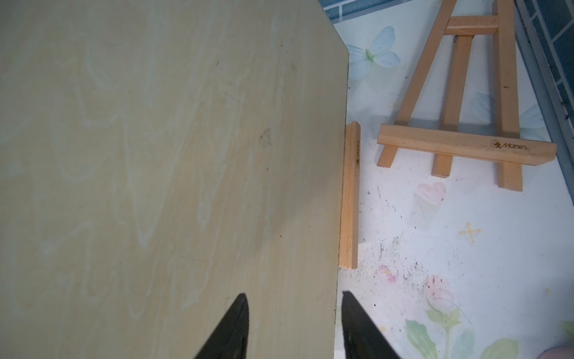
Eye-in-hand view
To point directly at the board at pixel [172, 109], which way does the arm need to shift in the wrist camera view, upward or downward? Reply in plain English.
Shift up.
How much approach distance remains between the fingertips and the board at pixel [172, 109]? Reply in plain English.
Roughly 59 millimeters.
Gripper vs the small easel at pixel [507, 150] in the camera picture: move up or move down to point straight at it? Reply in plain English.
Up, in the image.
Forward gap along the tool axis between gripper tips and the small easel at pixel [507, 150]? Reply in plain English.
About 181 millimeters.
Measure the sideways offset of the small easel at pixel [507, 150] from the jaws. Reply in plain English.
267 millimeters right or so.
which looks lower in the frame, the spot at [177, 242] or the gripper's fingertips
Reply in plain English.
In the frame, the gripper's fingertips appear lower than the spot at [177, 242].
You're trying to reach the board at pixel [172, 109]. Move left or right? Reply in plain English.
Left, that's it.
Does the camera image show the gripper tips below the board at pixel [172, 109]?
Yes.
